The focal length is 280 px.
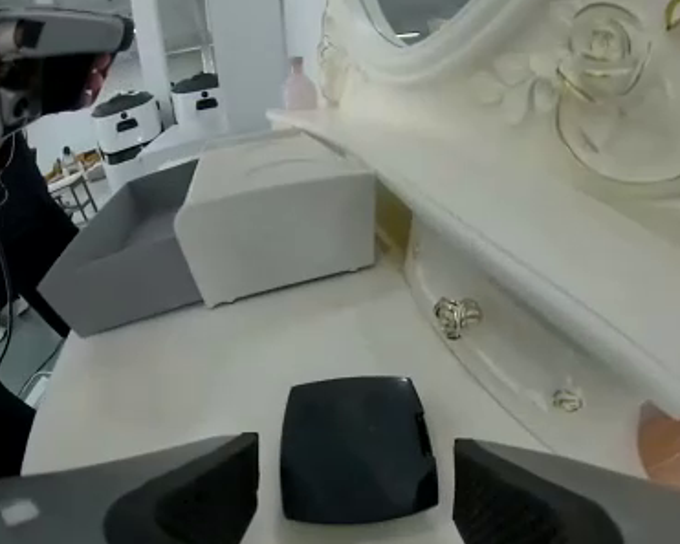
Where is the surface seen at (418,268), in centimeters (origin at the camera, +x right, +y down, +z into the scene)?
(5.4, -0.3, 18.6)

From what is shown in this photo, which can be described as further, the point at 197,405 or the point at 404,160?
the point at 404,160

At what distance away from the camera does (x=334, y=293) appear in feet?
0.695

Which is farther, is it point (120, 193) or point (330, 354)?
point (120, 193)

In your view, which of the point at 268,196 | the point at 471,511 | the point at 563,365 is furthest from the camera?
the point at 268,196

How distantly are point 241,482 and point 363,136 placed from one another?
1.095 ft

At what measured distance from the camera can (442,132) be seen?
29.1 cm

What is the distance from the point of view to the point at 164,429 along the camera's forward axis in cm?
12.5

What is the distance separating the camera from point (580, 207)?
0.482 feet

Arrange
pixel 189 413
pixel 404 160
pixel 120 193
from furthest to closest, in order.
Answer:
pixel 120 193 > pixel 404 160 > pixel 189 413

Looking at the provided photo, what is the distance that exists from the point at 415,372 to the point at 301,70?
1.936ft

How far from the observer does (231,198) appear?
0.176m

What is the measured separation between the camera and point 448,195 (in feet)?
0.536

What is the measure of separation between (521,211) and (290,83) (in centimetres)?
54.4

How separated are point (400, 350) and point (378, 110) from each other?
39.1cm

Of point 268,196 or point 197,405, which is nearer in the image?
point 197,405

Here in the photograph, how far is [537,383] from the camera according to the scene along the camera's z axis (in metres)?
0.105

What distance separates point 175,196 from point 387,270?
1.020 feet

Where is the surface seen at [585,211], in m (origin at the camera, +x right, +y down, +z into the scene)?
(0.158, -0.044, 0.143)

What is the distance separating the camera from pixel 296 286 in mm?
221

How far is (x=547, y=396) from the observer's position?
10.1 centimetres

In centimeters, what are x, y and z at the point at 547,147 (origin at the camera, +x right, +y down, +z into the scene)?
(16.0, -10.2, 18.0)

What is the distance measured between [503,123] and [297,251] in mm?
213
